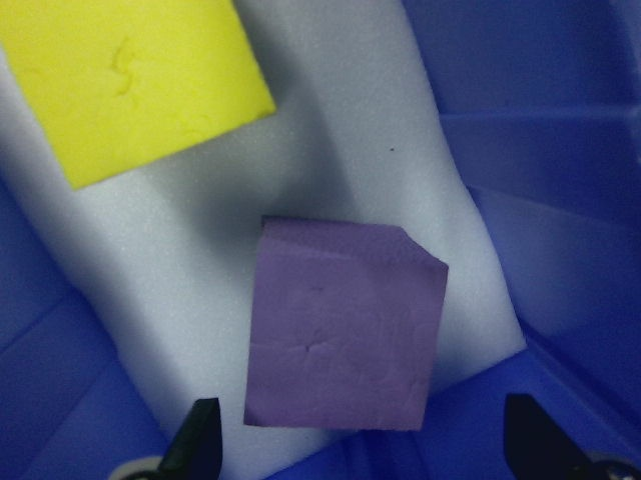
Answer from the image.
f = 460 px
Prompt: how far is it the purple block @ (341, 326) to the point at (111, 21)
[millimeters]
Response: That's roughly 106 mm.

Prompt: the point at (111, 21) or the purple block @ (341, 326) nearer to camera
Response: Going with the point at (111, 21).

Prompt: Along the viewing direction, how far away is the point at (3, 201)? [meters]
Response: It's about 0.177 m away.

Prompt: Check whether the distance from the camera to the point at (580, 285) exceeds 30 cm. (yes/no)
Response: no

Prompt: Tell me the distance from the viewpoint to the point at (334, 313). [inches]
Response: Depth: 5.7 in.

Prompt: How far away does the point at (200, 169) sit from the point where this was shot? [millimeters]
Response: 192 mm from the camera.

